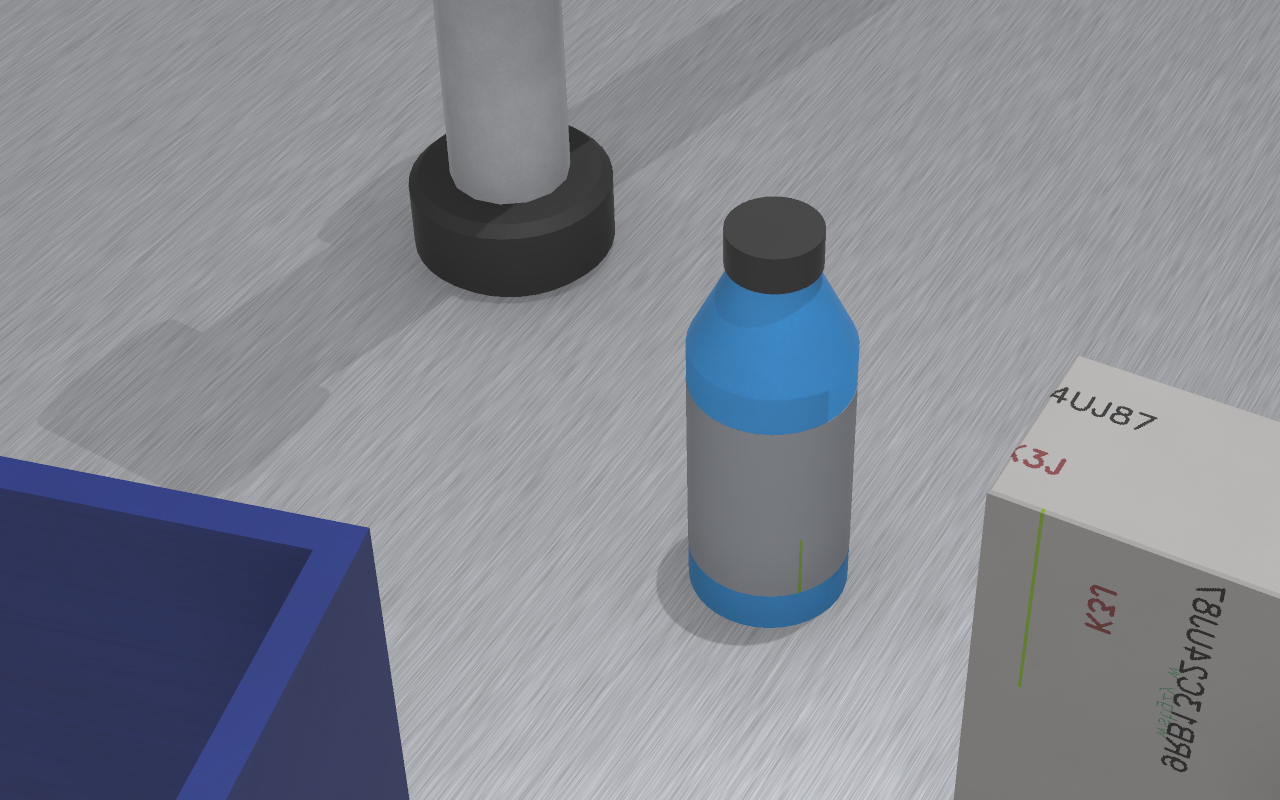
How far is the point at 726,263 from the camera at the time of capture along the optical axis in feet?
2.19

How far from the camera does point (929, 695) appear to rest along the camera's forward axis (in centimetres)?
71.7

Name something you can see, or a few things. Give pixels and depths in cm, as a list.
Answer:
- bottle (771,423): 68.0 cm

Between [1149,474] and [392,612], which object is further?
[392,612]

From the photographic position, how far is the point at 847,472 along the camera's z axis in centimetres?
71.3

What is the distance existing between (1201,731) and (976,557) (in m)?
0.18

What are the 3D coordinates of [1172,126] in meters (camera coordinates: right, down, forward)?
(0.220, -0.113, 0.942)

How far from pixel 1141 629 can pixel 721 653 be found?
191mm

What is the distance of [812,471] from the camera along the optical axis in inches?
27.43

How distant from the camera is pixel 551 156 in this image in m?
0.85

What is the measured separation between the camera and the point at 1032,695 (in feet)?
1.99

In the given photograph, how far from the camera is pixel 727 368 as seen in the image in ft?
2.22

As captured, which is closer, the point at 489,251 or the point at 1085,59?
the point at 489,251

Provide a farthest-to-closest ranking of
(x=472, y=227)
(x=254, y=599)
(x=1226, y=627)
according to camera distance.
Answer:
(x=472, y=227) > (x=1226, y=627) > (x=254, y=599)

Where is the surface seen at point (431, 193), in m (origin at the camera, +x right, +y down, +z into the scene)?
(-0.079, -0.078, 0.862)

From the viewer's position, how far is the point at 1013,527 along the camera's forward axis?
1.878ft

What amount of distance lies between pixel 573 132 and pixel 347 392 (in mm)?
142

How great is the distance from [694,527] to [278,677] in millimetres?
307
